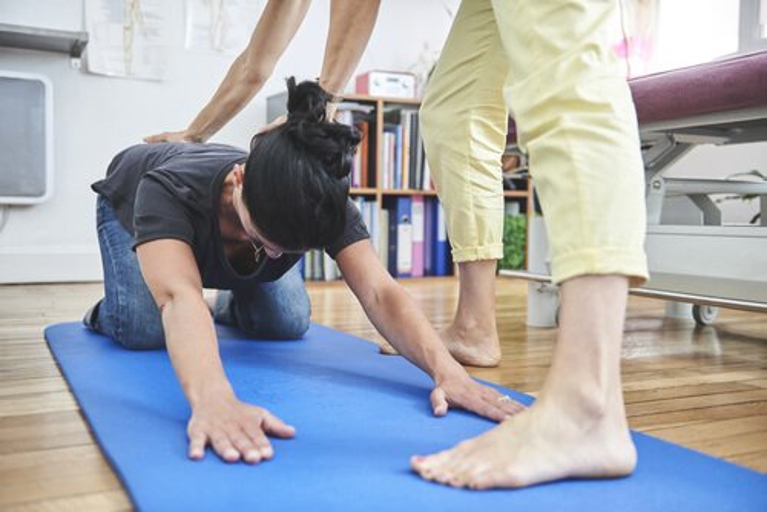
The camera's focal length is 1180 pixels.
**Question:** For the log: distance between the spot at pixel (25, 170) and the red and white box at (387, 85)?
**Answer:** 1.32 meters

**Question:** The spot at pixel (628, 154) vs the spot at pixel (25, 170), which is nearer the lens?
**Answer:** the spot at pixel (628, 154)

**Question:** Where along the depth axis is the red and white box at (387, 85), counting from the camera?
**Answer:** 4.28 meters

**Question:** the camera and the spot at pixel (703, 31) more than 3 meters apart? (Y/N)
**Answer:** Y

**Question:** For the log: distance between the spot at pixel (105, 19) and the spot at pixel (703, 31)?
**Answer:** 2.06 meters

